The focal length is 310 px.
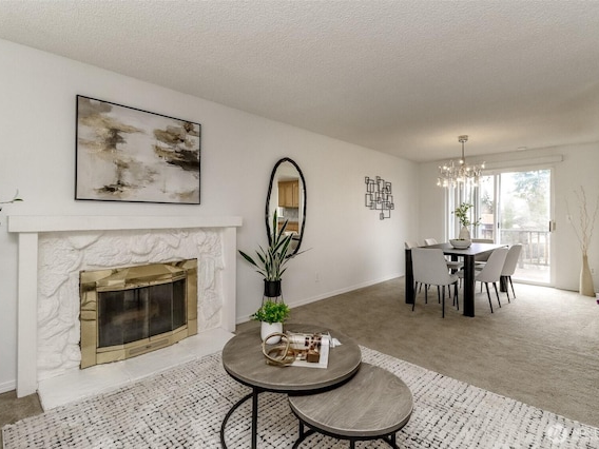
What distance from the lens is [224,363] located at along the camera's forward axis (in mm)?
1752

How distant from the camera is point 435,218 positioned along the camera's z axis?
266 inches

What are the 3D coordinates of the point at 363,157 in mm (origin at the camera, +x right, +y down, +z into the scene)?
(1121, -1172, 5443)

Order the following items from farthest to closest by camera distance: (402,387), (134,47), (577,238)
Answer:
(577,238) → (134,47) → (402,387)

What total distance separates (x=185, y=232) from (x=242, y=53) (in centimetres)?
174

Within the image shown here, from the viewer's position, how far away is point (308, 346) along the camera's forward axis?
190cm

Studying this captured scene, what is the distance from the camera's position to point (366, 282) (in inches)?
217

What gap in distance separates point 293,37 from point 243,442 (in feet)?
8.30

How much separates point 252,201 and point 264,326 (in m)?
1.99

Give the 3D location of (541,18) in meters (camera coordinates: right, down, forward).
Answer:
(1.50, -1.27, 1.90)

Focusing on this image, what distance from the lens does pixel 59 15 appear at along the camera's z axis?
1976 mm

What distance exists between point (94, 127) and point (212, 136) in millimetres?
1106

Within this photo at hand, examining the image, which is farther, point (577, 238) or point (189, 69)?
point (577, 238)

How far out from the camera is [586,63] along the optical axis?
8.05ft

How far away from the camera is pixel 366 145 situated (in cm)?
535

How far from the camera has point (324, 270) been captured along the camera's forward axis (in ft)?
15.4

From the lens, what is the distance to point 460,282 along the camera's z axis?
5.57 metres

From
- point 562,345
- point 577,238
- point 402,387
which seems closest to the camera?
point 402,387

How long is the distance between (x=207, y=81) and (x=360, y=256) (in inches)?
143

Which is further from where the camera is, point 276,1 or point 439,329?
point 439,329

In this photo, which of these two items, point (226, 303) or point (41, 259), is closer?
point (41, 259)

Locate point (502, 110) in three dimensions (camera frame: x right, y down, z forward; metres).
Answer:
(2.32, -1.31, 3.51)

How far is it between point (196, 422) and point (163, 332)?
4.10ft
